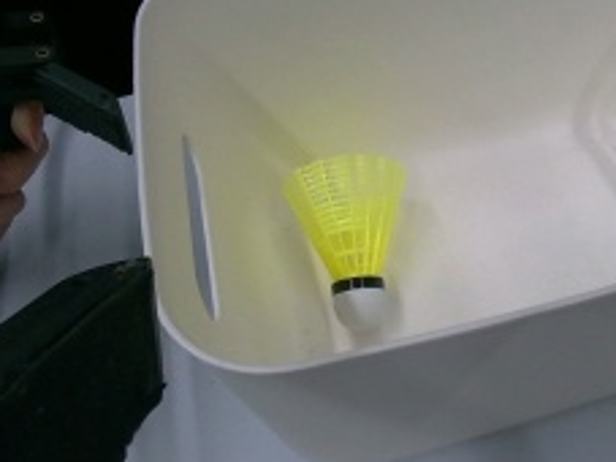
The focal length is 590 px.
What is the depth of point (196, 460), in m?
0.27
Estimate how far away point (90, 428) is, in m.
0.07
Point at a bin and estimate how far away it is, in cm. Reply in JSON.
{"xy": [546, 17], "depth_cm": 30.8}
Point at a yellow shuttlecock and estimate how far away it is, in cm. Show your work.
Location: (351, 235)
Opposite edges: (344, 156), (344, 322)
Span in pixels = 322 − 156 = 166 px
Physical span ≈ 8.2 cm
Depth = focal length × physical span ÷ span in pixels = 590 × 8.2 ÷ 166 = 29.1 cm
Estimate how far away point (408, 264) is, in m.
0.32
